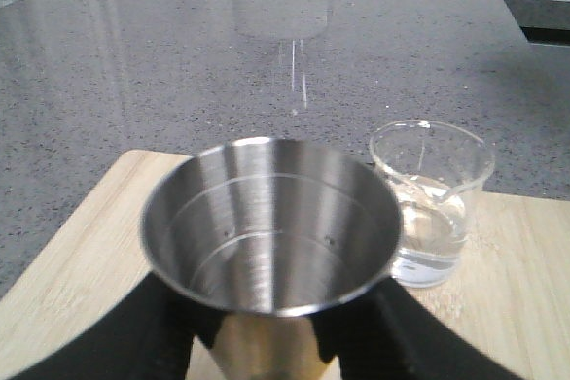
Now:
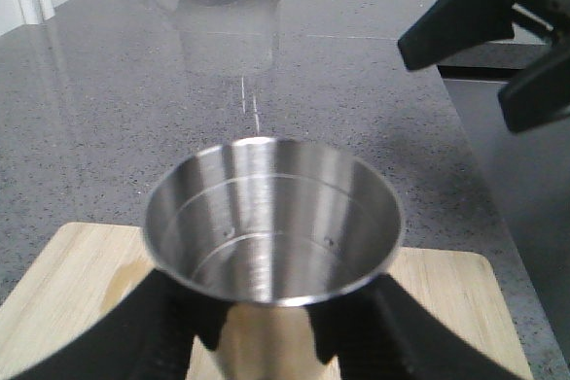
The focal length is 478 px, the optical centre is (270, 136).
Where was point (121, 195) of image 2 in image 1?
[181, 131]
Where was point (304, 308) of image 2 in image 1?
moved
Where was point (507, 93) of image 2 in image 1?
moved
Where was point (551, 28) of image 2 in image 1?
out of view
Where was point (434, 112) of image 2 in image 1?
[518, 66]
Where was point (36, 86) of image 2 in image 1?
[93, 28]
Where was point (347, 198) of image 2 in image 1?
moved
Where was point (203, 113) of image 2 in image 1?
[264, 58]
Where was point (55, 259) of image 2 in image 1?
[119, 183]
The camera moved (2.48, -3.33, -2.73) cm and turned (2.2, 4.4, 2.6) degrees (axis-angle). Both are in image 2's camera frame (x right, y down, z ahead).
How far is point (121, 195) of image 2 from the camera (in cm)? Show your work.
In image 1: (181, 131)
Lens distortion: small
Corrected for the turn = (181, 131) rotated by (-2.2, -4.4, -2.6) degrees = (143, 154)
Shift in y = 154 - 195 = -41 px
Pixels from centre = 154 - 136 = 18 px
Depth = (focal length · move down - pixels from centre · move ahead) / shift = (478 · (-3.33) - 18 · (-2.73)) / (-41) = (-1591.74 - (-49.14)) / (-41) = -1542.6 / (-41) = 37.6 cm
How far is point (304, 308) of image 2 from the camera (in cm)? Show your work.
In image 1: it moved, so can't triangulate
Estimated depth ≈ 7.4 cm
